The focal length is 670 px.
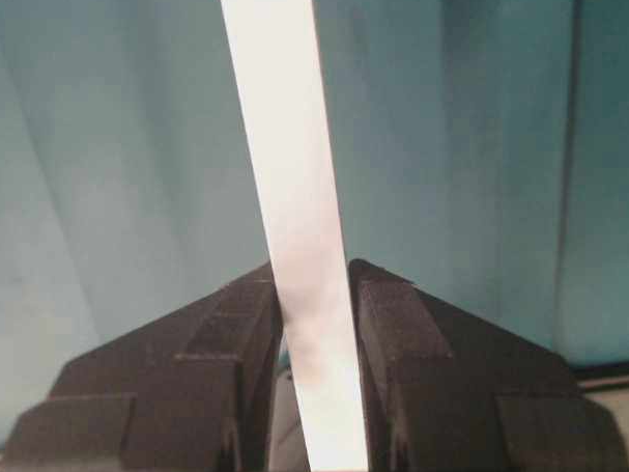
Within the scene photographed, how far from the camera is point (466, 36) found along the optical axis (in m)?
0.381

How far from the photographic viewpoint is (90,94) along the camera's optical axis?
0.397 metres

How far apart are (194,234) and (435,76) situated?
18.3cm

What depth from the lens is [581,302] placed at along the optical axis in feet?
1.509

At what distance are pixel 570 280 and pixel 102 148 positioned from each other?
315mm

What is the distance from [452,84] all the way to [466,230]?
0.315 ft

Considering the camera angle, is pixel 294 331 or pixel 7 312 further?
pixel 7 312

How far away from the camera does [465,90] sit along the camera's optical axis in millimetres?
395

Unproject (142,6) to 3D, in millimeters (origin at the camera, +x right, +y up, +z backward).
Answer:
(-96, 128, -377)

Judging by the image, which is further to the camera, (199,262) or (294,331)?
(199,262)

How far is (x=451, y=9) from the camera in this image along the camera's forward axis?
37.6 cm

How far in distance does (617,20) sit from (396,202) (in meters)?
0.160

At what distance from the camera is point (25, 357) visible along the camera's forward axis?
1.567 feet

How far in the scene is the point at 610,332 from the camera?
1.547 ft

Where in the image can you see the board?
(290, 141)

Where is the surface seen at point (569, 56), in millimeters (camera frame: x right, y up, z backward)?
(142, 100, -376)

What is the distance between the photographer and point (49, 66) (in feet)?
1.276
